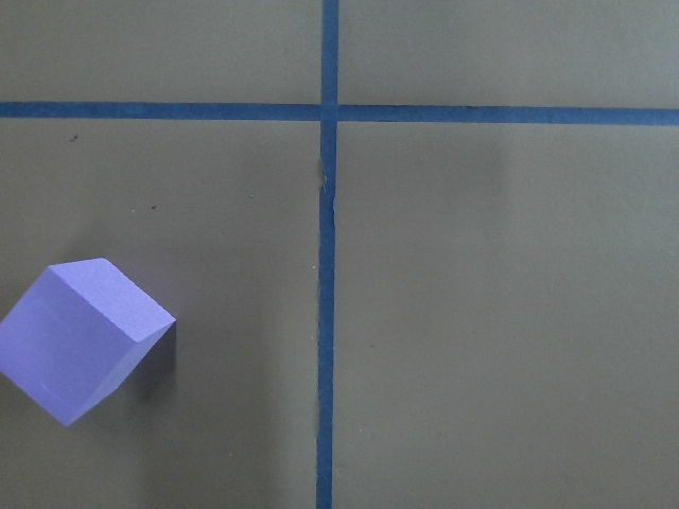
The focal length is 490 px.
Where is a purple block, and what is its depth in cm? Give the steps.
Location: (83, 326)
Endpoints: (26, 392), (125, 277)
Apparent size = √((125 − 26)² + (392 − 277)²) = 152 px
True size ≈ 8.2 cm
Depth = focal length × true size ÷ apparent size = 490 × 8.2 ÷ 152 = 26.4 cm
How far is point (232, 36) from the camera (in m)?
0.302
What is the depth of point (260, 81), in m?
0.304
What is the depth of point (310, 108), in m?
0.305
